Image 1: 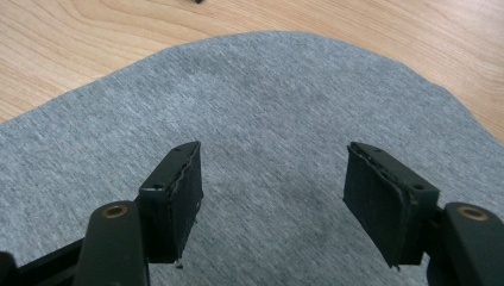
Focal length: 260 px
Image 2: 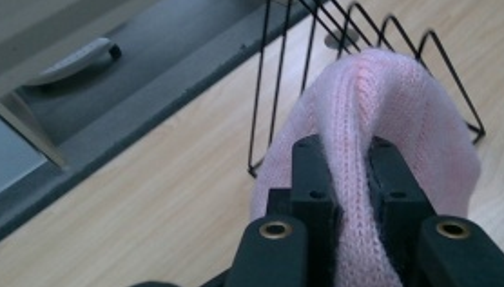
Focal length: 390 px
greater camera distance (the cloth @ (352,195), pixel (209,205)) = Pixel (209,205).
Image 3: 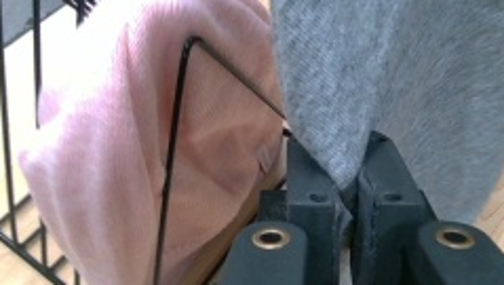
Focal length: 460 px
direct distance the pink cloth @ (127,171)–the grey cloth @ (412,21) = 0.119m.
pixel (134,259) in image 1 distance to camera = 0.049m.
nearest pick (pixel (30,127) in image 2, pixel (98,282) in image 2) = Pixel (98,282) in image 2.
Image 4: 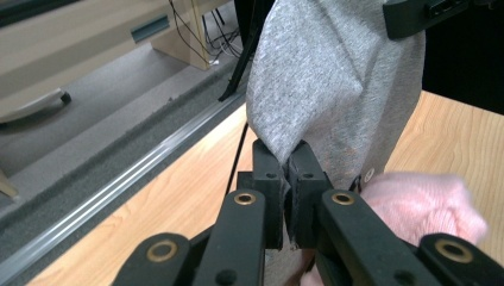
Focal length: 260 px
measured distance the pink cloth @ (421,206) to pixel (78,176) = 1.324m.
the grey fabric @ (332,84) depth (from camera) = 0.117m.
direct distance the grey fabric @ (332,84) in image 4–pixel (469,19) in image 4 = 1.284m.
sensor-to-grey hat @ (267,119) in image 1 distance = 0.134m.
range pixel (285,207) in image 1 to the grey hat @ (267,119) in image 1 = 0.045m.
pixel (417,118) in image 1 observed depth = 0.139m.
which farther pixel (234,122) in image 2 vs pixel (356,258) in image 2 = Pixel (234,122) in image 2.
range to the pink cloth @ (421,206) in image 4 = 0.130m.
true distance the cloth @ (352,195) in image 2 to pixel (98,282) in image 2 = 0.378m.
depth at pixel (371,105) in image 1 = 0.141m.
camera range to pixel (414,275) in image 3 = 0.071m.
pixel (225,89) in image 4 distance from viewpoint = 1.496m.
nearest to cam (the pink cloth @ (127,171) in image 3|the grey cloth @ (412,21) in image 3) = The grey cloth.
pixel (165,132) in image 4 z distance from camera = 1.283m.
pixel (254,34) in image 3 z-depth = 0.228m.
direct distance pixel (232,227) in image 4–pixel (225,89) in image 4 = 1.481m.
